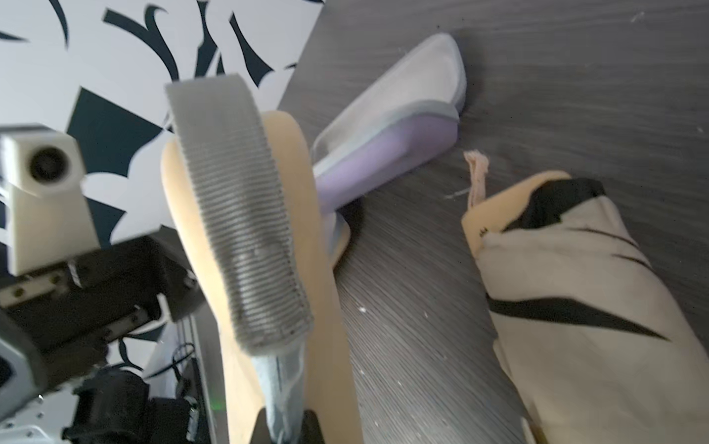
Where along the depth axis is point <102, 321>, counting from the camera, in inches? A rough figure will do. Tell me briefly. From the viewpoint of this photo, point <102, 321> is 7 inches away.
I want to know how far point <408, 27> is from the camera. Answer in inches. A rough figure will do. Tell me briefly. The depth of point <408, 27> is 15 inches.
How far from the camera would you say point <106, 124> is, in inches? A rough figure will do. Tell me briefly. In camera coordinates, point <106, 124> has a depth of 20 inches.
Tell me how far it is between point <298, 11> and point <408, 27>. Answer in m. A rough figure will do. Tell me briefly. Straight-line distance, point <298, 11> to point <408, 27>: 0.32 metres.
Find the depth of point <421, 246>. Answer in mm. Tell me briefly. From where the picture was taken, point <421, 246> is about 269 millimetres away.
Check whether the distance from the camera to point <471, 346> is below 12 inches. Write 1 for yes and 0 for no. 1
